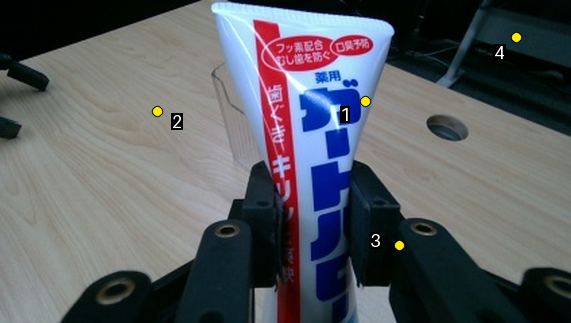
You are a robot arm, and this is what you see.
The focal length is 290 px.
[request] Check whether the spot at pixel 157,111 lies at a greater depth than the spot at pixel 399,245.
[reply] Yes
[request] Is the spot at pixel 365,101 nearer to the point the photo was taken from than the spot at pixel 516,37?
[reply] Yes
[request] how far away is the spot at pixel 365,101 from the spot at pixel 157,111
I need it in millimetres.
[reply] 345 mm
